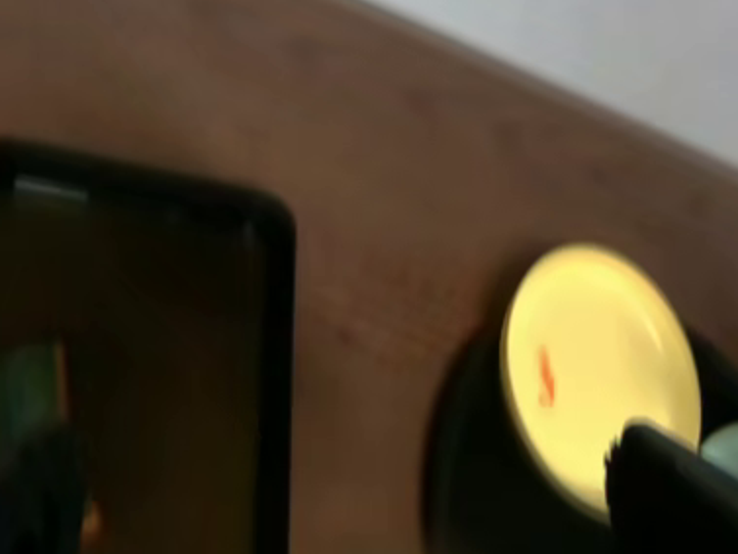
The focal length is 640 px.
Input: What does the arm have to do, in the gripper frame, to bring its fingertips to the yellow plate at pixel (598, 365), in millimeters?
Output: 186 right; 226 down; 308 forward
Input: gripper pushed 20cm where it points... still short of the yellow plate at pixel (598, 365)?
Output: Yes
